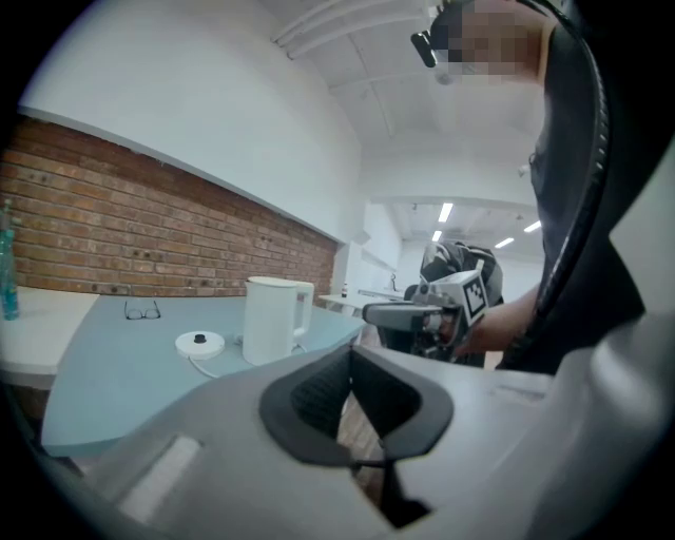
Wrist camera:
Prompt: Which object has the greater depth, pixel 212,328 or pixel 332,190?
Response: Pixel 332,190 sits farther back.

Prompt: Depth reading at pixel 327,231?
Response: I'd say 1.65 m.

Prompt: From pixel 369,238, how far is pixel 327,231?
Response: Roughly 0.85 m in a straight line.

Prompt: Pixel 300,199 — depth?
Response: Estimated at 1.24 m.

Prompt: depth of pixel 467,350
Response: Close to 0.20 m.

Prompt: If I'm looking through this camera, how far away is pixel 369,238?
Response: Looks like 2.28 m.

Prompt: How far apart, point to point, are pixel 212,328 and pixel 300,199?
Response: Straight line: 1.11 m.

